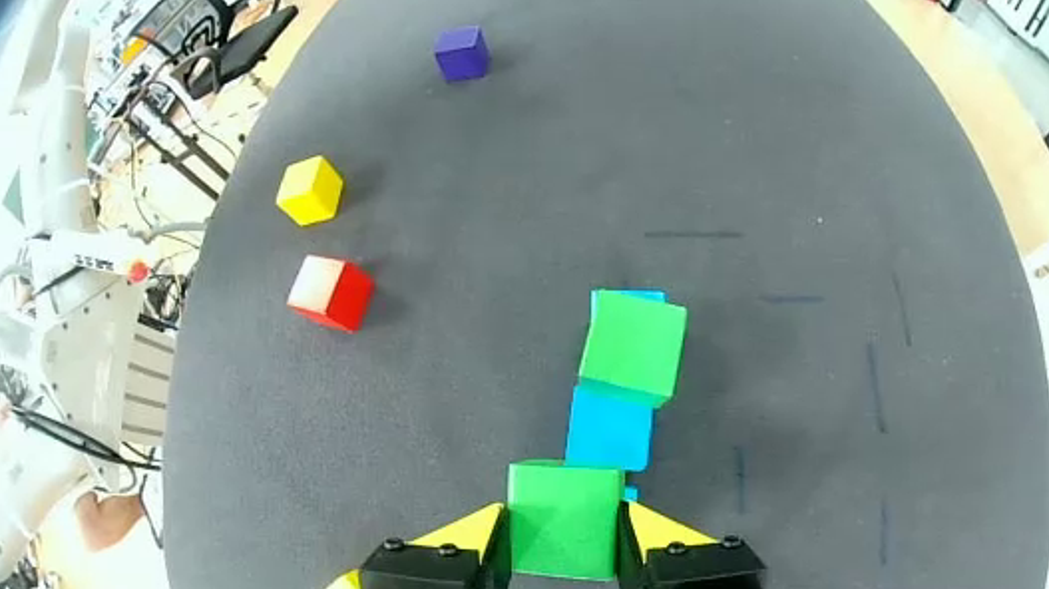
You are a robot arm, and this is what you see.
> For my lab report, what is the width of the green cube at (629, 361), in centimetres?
2.9
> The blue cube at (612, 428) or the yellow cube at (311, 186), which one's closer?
blue cube
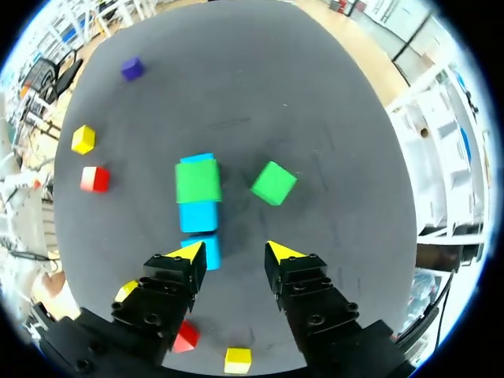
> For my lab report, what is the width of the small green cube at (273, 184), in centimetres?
3.0
